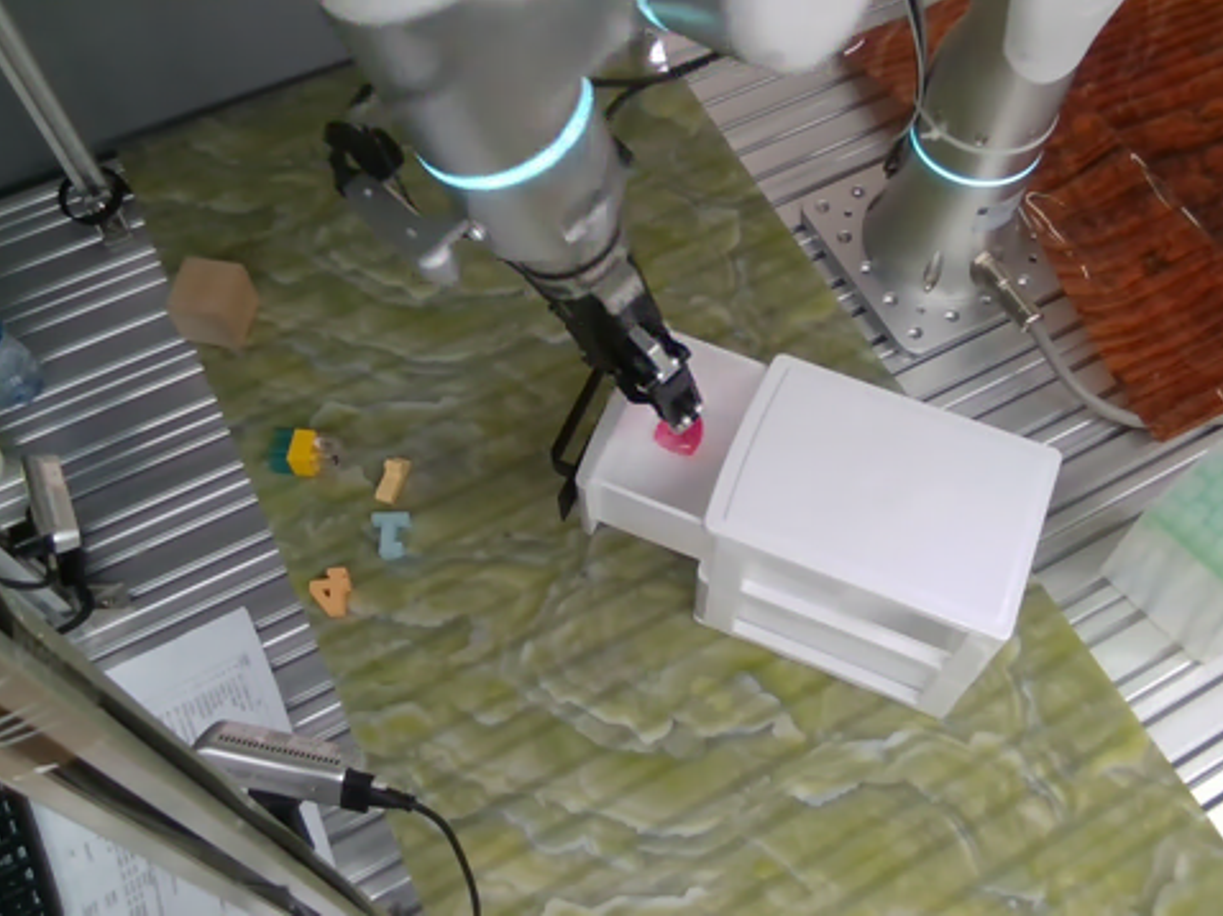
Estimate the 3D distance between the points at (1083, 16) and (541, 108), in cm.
52.8
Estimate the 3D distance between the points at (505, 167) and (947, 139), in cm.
57.0
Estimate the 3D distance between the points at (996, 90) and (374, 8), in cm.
62.4
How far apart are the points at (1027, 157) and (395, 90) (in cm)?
67.7
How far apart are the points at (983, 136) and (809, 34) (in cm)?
53.5
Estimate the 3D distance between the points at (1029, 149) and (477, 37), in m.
0.66
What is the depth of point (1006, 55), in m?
0.95
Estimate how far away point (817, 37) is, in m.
0.55
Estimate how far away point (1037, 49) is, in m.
0.93
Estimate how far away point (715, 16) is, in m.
0.54
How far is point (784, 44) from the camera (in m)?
0.54
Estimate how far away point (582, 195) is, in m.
0.65
